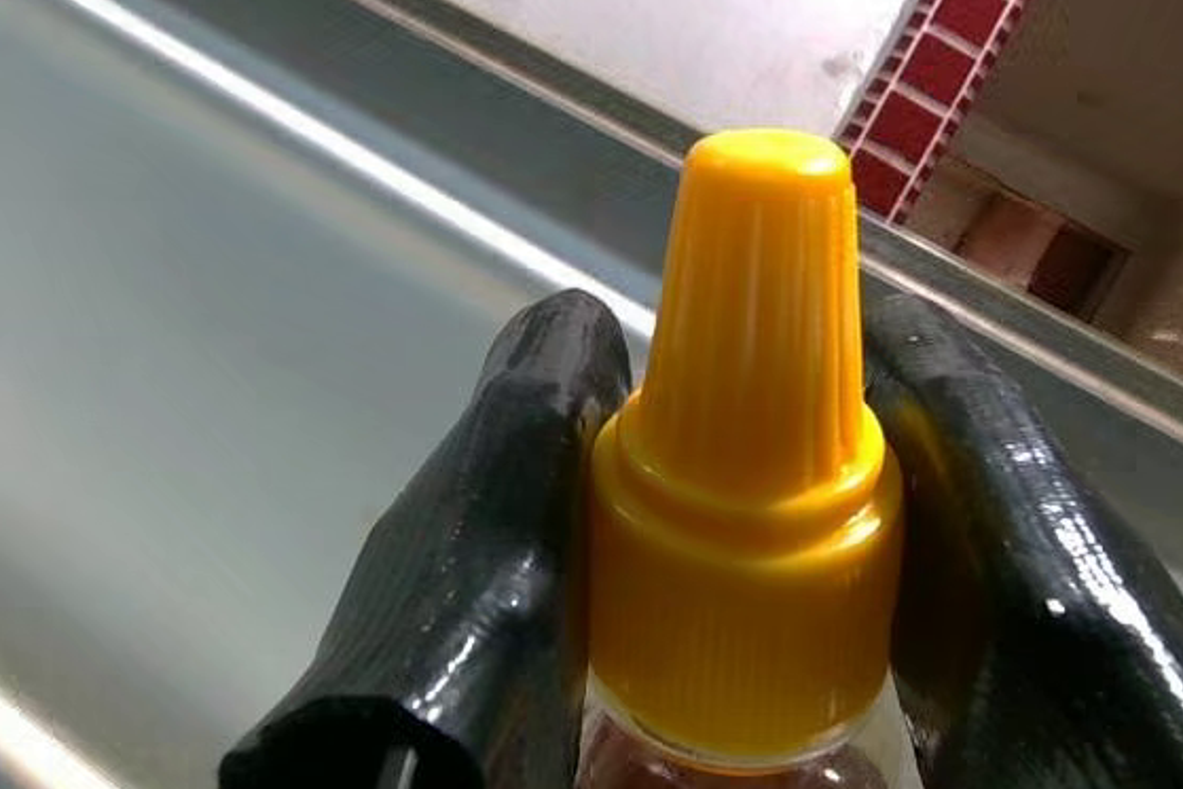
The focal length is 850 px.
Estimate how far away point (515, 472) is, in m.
0.065
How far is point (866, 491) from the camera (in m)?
0.068
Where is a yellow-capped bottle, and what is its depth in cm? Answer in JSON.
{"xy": [748, 470], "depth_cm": 6.5}
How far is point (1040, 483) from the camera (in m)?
0.062
